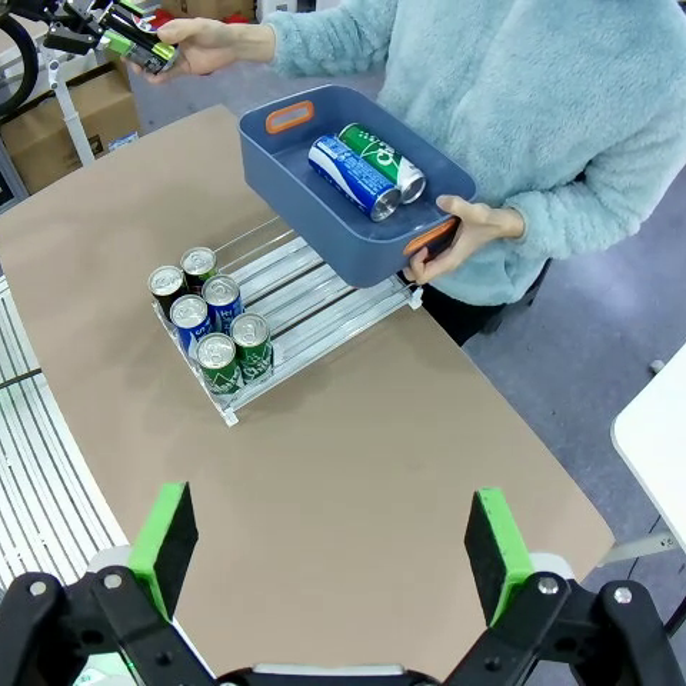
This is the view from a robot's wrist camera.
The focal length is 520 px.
* **the blue can at (333, 160) width (real) (m):** 0.050
* **real distance the green beverage can at (378, 153) to the blue can at (333, 160) (m):** 0.061
* **distance camera to the green beverage can at (378, 153) (m):** 0.636
